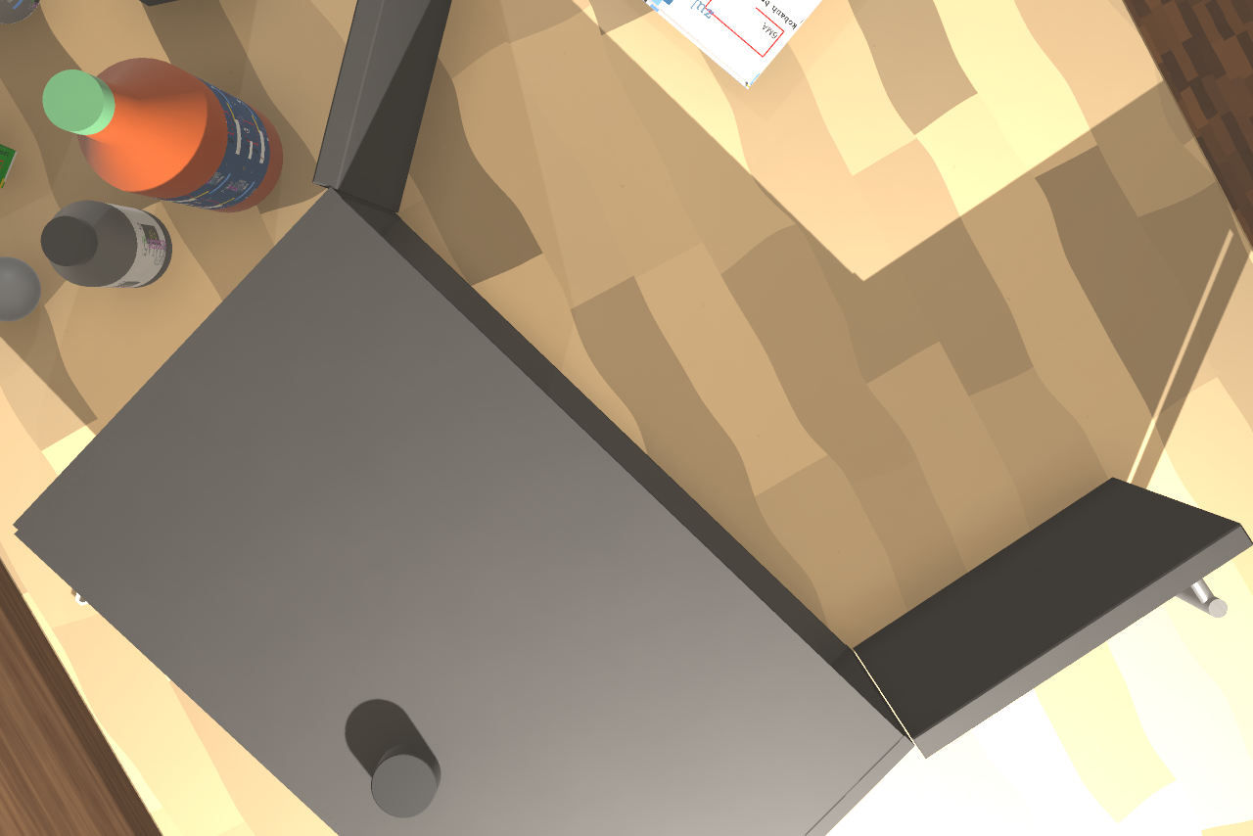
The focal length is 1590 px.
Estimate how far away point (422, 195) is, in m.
1.081
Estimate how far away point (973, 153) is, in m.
1.079
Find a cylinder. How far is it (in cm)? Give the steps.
Pixel: (405, 780)
Opposite edges: (392, 814), (419, 745)
Span in the image = √((419 - 392)² + (814 - 745)²) = 74 px
Physical span ≈ 3.9 cm
Depth = focal length · physical span / span in the image = 1590 · 3.9 / 74 = 83.8 cm
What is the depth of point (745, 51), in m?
1.050
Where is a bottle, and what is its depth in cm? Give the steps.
Pixel: (167, 134)
Opposite edges: (132, 192), (191, 75)
Span in the image = √((191 - 132)² + (192 - 75)²) = 131 px
Physical span ≈ 7.3 cm
Depth = focal length · physical span / span in the image = 1590 · 7.3 / 131 = 88.6 cm
